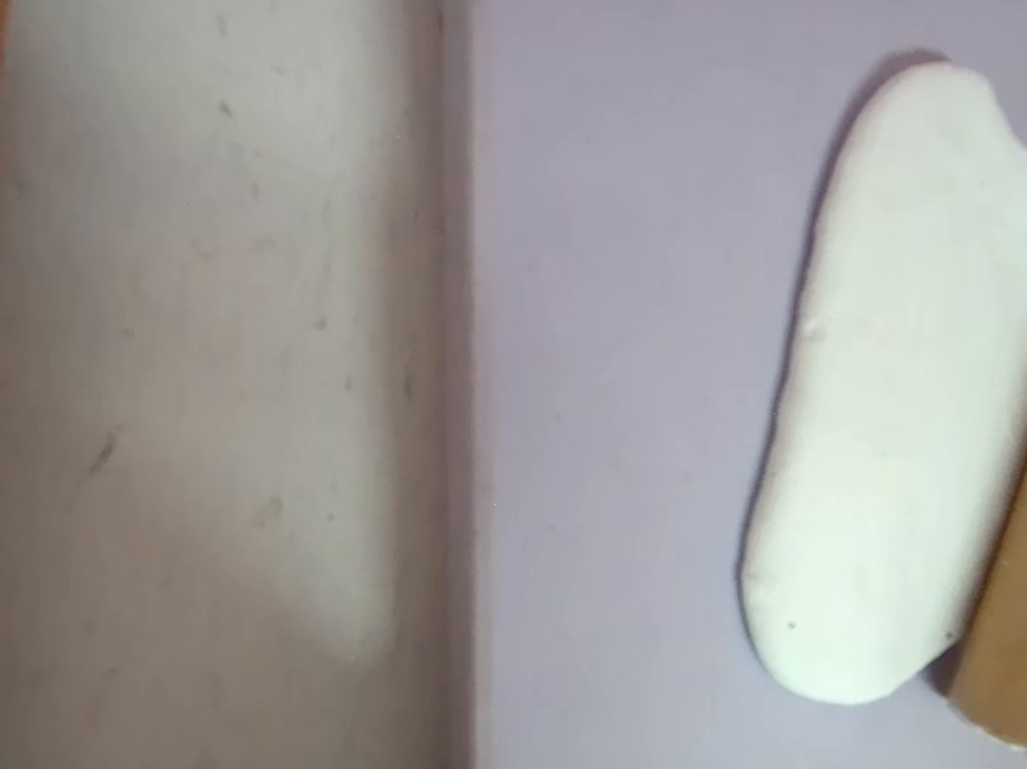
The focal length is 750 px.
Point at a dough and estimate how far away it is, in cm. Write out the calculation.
Pixel: (954, 239)
Opposite edges: (781, 682), (1010, 129)
Span in the image = sqrt((1010 - 781)^2 + (682 - 129)^2) = 599 px
Real span ≈ 9.6 cm
Distance from the camera = focal length * real span / span in the image = 750 * 9.6 / 599 = 12.0 cm
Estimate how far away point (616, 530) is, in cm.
10.2
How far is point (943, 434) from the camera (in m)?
0.130
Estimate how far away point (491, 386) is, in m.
0.090
